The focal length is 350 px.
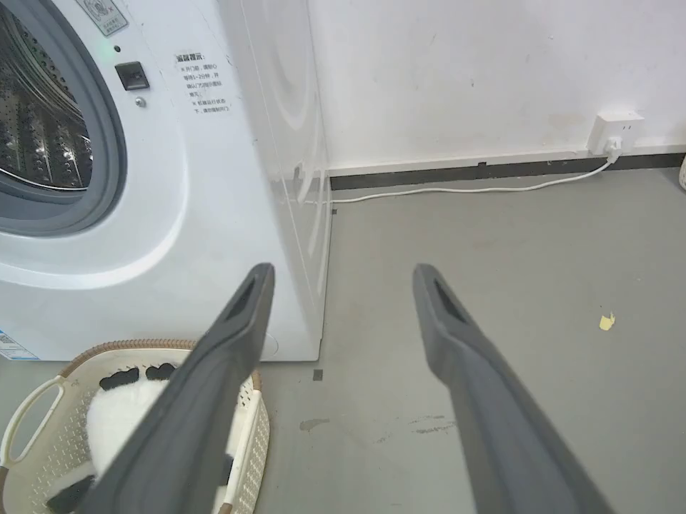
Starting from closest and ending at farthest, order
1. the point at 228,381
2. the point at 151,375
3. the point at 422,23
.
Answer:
1. the point at 228,381
2. the point at 151,375
3. the point at 422,23

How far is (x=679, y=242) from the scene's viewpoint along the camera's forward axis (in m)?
0.718

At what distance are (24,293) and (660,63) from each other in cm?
125.7

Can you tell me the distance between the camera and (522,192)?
87.8 centimetres

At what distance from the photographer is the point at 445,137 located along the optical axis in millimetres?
847

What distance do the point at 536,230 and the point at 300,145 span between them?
56.8cm

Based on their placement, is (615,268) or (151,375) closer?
(151,375)

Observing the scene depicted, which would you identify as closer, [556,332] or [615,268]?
[556,332]

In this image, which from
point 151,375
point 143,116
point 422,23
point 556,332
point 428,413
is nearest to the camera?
point 143,116

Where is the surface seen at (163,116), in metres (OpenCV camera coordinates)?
(-0.164, -0.128, 0.310)

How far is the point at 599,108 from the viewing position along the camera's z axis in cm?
79.6

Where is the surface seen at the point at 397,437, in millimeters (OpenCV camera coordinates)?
(79, 262, 512)

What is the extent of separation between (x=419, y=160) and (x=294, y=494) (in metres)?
0.747

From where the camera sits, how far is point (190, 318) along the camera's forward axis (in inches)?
19.57

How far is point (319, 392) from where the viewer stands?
0.570 metres

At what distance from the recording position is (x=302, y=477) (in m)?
0.485

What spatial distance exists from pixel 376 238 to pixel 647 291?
0.527 meters

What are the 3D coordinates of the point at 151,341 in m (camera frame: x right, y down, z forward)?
(-0.270, 0.119, 0.482)

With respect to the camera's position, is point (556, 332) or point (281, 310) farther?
point (556, 332)

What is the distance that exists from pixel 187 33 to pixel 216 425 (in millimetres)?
283

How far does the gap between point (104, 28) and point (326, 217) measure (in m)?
0.548

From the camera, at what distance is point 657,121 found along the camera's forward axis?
0.815 m

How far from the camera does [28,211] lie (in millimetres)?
429
